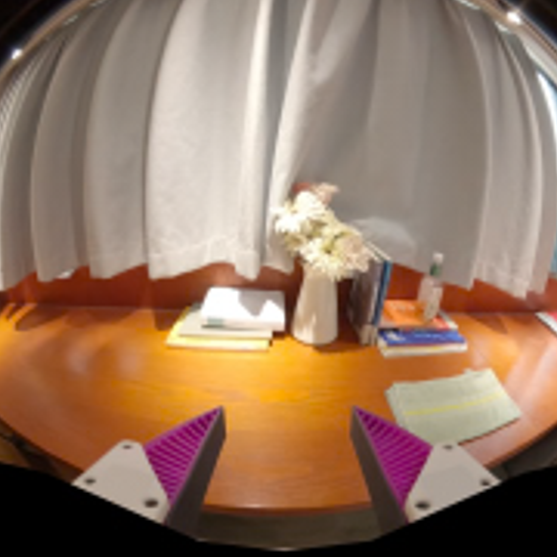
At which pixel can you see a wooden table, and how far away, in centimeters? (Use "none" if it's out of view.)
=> (125, 379), 54.0 centimeters
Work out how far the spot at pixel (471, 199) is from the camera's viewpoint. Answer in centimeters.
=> 60.2
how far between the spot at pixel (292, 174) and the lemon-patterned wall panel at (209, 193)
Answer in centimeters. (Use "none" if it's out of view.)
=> none
